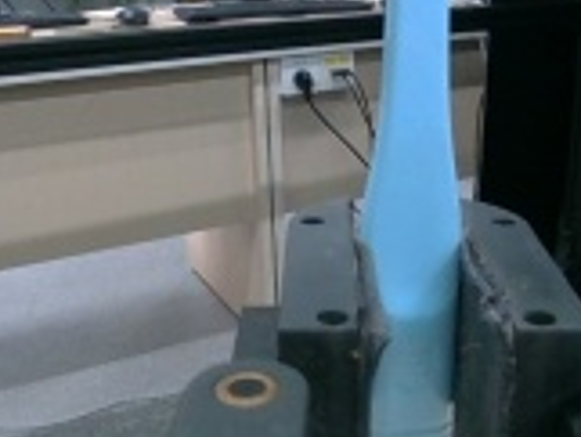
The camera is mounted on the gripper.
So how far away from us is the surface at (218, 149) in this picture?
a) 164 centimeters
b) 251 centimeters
a
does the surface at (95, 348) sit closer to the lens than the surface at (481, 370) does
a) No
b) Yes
a
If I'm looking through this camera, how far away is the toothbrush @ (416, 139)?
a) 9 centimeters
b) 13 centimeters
a
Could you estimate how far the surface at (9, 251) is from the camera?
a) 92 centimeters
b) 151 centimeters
b
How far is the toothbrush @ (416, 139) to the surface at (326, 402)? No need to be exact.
3 centimeters
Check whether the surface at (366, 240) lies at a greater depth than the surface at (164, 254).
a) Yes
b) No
b
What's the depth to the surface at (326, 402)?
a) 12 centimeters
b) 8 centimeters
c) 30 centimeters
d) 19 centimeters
b
